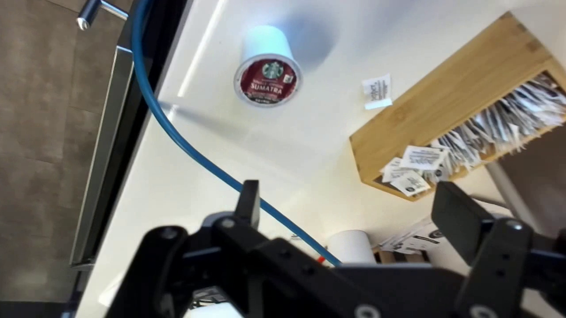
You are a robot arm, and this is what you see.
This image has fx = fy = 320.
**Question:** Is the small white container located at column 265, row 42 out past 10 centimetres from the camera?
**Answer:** Yep.

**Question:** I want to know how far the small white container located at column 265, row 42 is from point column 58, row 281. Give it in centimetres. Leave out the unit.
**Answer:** 334.5

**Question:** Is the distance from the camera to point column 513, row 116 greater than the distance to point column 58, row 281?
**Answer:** Nope.

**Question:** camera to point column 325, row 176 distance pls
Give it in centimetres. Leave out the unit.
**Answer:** 42.3

